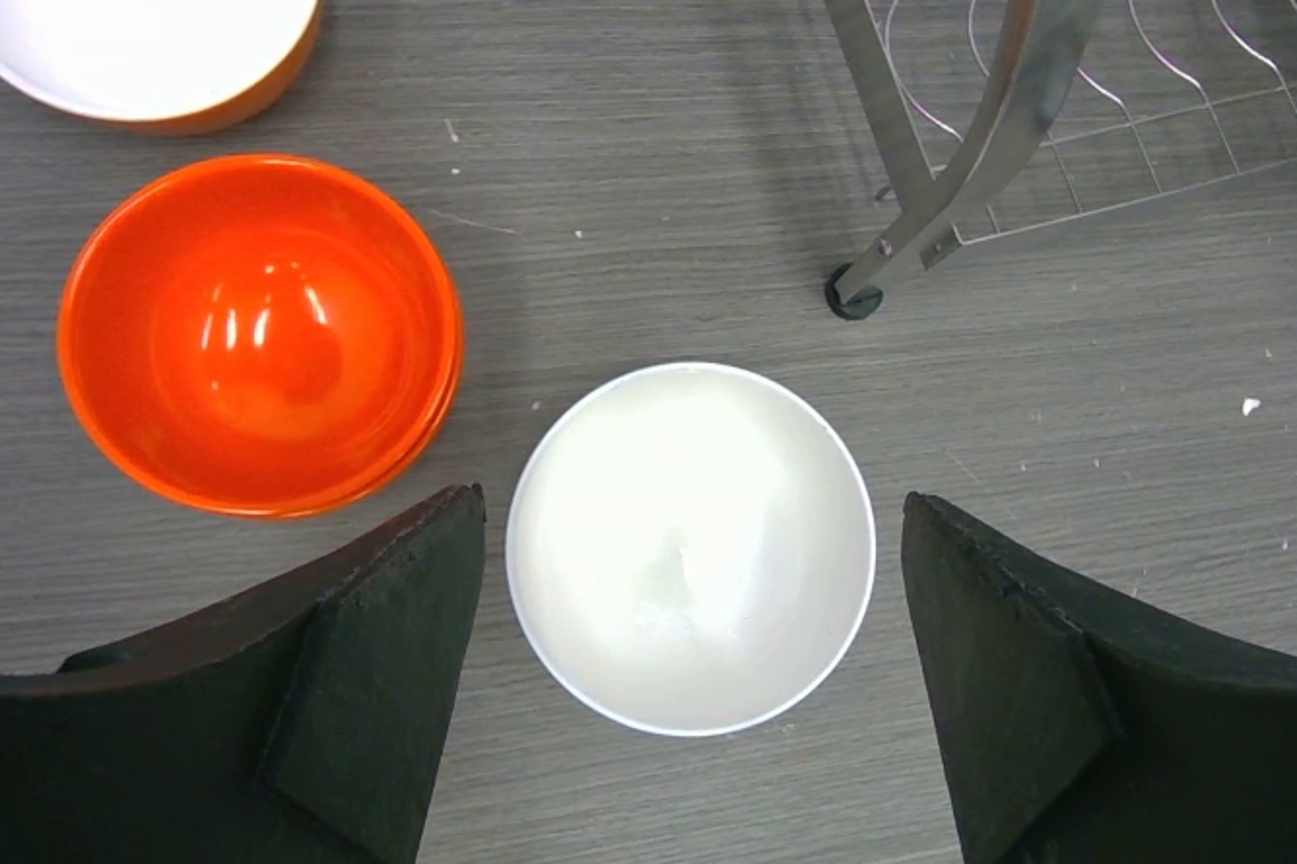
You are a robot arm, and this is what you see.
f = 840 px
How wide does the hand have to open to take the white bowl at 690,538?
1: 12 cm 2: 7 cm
1

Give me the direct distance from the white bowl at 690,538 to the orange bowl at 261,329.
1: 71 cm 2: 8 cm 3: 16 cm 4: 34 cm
3

